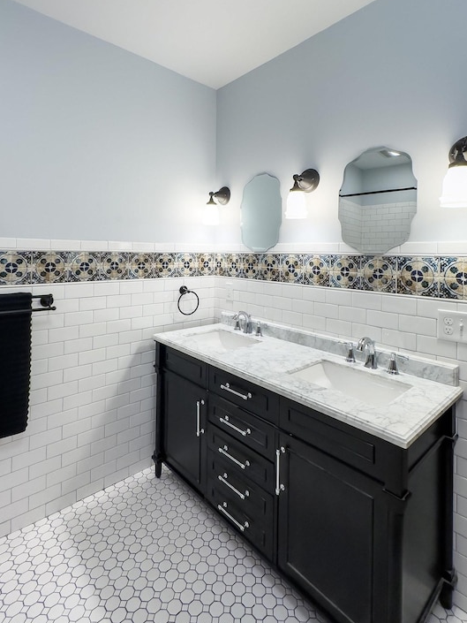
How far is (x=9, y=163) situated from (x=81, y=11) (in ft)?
2.78

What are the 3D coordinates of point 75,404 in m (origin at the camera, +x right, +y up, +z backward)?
(-0.89, -0.52, -2.03)

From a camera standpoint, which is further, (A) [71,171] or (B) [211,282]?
(B) [211,282]

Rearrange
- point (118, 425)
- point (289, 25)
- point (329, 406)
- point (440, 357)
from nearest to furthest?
point (329, 406) < point (440, 357) < point (289, 25) < point (118, 425)

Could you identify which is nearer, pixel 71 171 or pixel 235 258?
pixel 71 171

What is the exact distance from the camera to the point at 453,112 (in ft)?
4.63

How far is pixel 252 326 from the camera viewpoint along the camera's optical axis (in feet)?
7.53

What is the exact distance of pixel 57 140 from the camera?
1.84 metres

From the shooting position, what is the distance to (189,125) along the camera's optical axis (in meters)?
2.40

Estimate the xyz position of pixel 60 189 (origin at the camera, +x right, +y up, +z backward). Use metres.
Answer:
(-0.91, 0.65, -1.87)

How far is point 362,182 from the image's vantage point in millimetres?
1736

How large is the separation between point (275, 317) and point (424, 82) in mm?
1346

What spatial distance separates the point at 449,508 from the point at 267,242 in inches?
62.5

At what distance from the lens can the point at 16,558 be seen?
1.74m

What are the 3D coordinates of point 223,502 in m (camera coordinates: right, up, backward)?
(-0.05, -0.93, -1.80)

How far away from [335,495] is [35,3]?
2.53m

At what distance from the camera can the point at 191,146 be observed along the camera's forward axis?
242 cm

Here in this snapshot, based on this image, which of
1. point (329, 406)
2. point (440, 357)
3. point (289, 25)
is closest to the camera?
point (329, 406)

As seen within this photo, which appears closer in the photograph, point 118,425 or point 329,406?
point 329,406

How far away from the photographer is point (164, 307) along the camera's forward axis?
237cm

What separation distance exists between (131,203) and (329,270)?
4.07 feet

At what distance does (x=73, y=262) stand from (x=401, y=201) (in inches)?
66.1

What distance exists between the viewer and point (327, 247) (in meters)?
1.91
